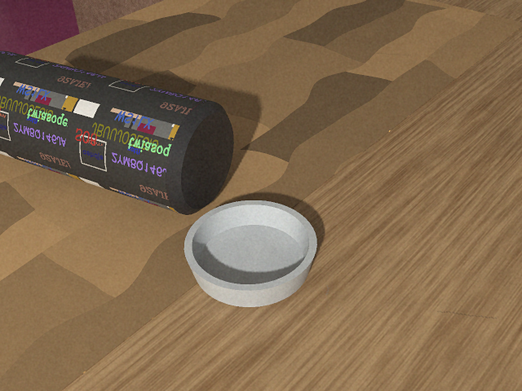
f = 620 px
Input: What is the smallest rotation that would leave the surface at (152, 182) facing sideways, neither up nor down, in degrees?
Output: ~5°
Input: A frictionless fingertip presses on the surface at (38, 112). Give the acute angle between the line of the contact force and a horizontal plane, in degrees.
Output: ~41°
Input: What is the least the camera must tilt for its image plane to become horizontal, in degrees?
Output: ~52°
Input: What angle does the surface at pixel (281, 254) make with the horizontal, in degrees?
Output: ~0°
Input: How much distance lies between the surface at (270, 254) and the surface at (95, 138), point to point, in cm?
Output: ~9 centimeters
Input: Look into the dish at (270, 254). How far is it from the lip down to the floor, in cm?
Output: ~1 centimeter
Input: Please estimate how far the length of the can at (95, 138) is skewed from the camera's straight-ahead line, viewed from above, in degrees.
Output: ~61°
